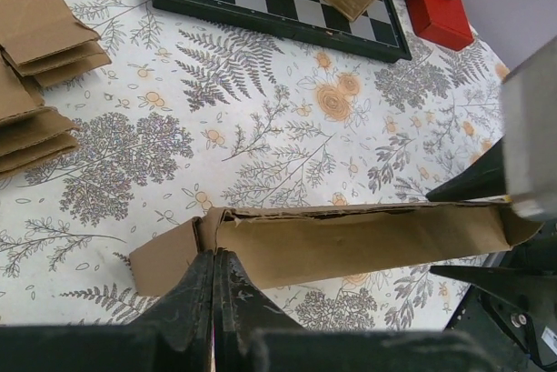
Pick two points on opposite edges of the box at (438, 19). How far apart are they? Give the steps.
Actual size: about 8.9 cm
Endpoints: (408, 13), (469, 26)
Size in the image = sqrt((469 - 408)^2 + (26 - 13)^2) = 62 px
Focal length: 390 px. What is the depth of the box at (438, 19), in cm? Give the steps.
Depth = focal length * actual size / size in the image = 390 * 8.9 / 62 = 56.0 cm
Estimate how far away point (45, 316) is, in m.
0.241
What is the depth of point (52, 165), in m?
0.275
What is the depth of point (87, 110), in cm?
30.0
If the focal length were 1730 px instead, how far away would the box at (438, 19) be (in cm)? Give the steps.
Depth = focal length * actual size / size in the image = 1730 * 8.9 / 62 = 248.3 cm
